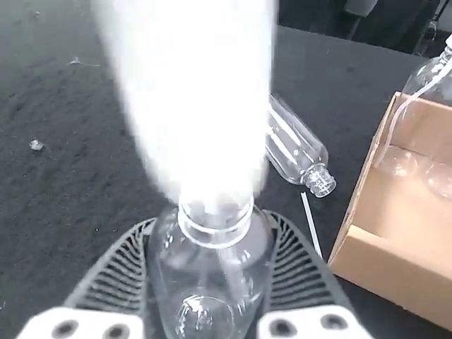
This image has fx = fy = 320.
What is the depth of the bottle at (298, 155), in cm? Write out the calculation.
Real size ≈ 7.6 cm
Opposite edges: (268, 123), (331, 191)
Size in pixels = √((331 - 268)² + (191 - 123)²) = 93 px
Depth = focal length · real size / size in pixels = 320 · 7.6 / 93 = 26.2 cm
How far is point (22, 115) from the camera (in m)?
0.305
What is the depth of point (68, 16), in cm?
40.6
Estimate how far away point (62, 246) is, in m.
0.228
